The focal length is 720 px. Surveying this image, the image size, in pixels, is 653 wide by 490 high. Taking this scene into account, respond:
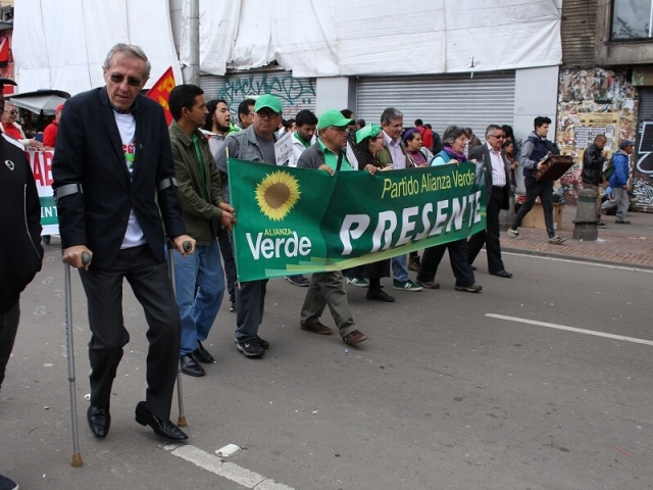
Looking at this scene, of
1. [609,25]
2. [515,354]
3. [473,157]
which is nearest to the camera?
[515,354]

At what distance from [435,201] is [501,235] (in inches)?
209

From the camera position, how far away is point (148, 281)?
12.7 feet

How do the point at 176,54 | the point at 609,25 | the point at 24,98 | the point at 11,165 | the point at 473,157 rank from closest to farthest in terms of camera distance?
1. the point at 11,165
2. the point at 473,157
3. the point at 609,25
4. the point at 24,98
5. the point at 176,54

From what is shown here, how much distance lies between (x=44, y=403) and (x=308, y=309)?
98.3 inches

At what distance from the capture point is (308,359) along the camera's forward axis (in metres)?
5.69

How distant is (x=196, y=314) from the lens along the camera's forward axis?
5.47m

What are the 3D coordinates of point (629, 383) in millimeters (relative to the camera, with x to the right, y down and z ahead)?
(2207, 1009, 5294)

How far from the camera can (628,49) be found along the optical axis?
15.1m

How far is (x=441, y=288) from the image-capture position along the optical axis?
8.32 meters

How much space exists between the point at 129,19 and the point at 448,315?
75.5 feet

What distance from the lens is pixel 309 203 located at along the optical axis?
6.01m

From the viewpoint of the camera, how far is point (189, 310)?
5084 millimetres

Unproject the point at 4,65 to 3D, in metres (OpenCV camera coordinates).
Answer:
(-15.16, -8.43, 34.01)

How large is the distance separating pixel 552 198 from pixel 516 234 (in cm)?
82

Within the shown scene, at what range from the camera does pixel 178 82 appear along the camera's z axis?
86.4 ft

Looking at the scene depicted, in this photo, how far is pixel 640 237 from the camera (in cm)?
1255

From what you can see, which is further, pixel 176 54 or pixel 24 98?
pixel 176 54

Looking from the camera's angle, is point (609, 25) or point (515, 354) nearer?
point (515, 354)

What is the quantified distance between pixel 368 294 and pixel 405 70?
12520 mm

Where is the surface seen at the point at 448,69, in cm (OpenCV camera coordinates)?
(306, -439, 1816)

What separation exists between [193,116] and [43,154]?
4801mm

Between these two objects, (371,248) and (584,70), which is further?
(584,70)
